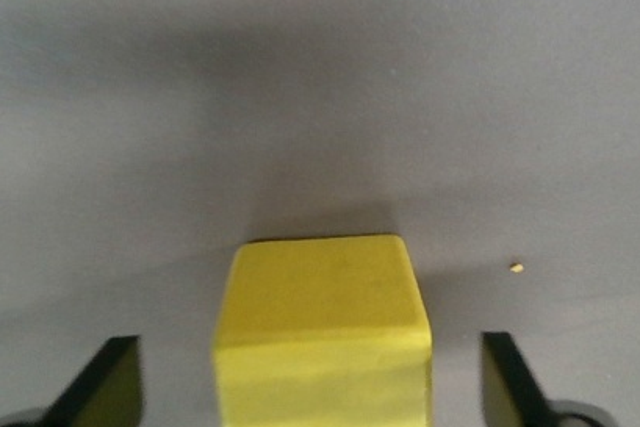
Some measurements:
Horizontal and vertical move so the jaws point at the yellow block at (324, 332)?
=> 0.5 cm right / 1.9 cm up
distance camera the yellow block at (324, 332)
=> 13.0 cm
